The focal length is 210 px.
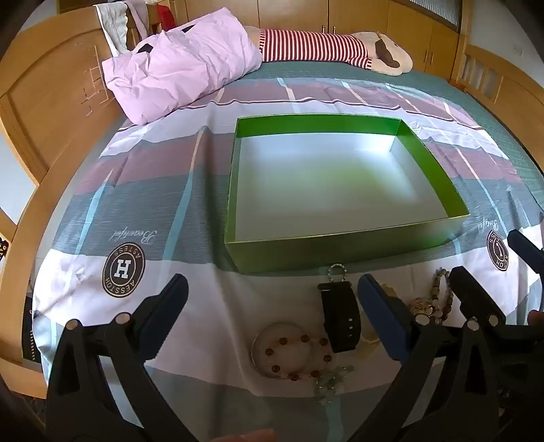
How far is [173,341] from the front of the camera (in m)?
0.17

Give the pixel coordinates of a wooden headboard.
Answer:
(51, 102)

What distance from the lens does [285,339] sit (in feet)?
0.58

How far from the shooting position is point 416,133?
380 mm

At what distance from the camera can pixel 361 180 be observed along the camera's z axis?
0.966 ft

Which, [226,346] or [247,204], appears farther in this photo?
[247,204]

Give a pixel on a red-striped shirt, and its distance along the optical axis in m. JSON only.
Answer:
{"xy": [316, 48], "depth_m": 0.707}

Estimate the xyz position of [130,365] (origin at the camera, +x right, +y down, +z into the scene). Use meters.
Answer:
(-0.041, 0.044, 0.039)

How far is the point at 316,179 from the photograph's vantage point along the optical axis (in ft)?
0.98

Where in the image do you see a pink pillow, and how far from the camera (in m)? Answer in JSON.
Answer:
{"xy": [180, 65], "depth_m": 0.431}

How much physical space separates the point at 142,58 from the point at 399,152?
0.71 meters

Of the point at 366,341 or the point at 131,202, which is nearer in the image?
the point at 366,341

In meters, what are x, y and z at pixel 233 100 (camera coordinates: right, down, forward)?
(-0.101, -0.307, 0.485)

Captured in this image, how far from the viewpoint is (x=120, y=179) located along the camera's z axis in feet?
1.08

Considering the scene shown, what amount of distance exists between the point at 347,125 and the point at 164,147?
0.35 meters

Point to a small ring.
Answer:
(337,270)

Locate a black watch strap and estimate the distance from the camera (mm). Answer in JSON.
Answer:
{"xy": [340, 316], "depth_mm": 147}

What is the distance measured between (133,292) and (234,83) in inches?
25.32

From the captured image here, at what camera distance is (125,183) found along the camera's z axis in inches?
12.67

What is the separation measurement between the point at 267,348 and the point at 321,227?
0.15m

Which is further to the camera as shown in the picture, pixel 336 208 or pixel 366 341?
pixel 336 208

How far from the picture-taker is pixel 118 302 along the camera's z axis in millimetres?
197

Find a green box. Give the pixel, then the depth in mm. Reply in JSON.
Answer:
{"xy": [340, 250], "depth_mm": 189}
